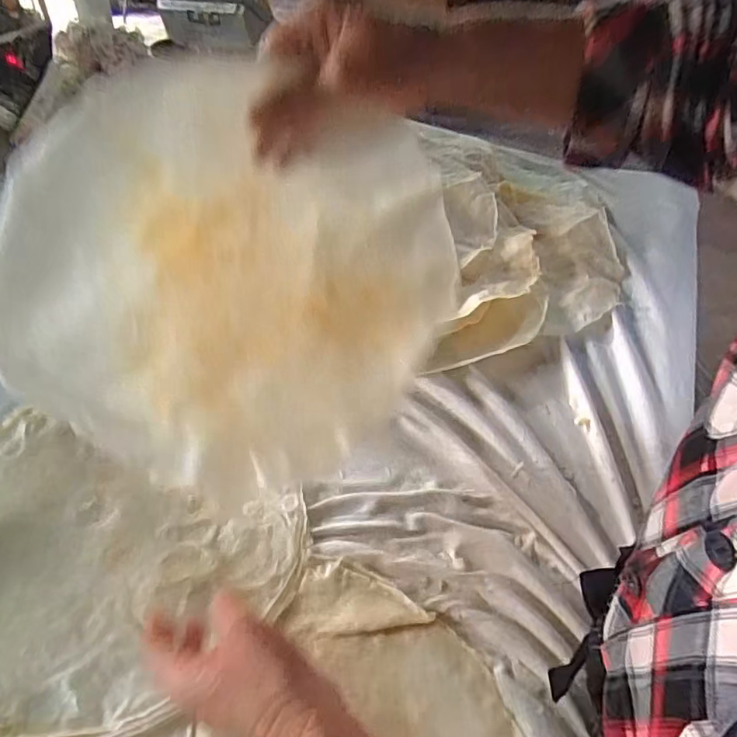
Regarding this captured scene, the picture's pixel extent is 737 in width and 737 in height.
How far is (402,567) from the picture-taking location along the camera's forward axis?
494mm

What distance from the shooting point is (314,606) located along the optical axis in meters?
0.472

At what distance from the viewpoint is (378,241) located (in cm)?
43.0

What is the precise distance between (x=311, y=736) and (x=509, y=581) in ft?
0.871

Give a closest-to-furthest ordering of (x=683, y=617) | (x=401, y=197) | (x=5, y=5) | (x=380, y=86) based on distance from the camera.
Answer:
(x=683, y=617), (x=380, y=86), (x=401, y=197), (x=5, y=5)

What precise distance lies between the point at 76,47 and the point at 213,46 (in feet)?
0.883

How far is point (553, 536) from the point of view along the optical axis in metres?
0.510

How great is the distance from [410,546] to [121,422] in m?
0.278

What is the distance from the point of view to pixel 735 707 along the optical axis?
19.2 cm

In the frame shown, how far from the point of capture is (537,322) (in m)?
0.730

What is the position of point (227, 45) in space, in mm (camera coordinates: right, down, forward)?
(-298, -680, 1148)

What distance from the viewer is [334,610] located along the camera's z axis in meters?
0.473

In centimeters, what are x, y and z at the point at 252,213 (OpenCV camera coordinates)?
(-7.9, -10.6, 37.3)

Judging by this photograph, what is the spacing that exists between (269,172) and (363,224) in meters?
0.086

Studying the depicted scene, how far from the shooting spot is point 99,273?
1.114 feet

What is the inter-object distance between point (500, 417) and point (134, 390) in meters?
0.379

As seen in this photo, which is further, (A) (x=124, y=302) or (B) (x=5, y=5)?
(B) (x=5, y=5)

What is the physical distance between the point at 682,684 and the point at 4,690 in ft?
1.467

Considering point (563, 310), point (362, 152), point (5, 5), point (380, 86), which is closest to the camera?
point (380, 86)

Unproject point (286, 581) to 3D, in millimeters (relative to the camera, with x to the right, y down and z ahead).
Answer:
(-72, 186, 479)

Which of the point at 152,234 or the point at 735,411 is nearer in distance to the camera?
the point at 735,411

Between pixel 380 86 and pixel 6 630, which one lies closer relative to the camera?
pixel 380 86

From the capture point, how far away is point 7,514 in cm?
48.6
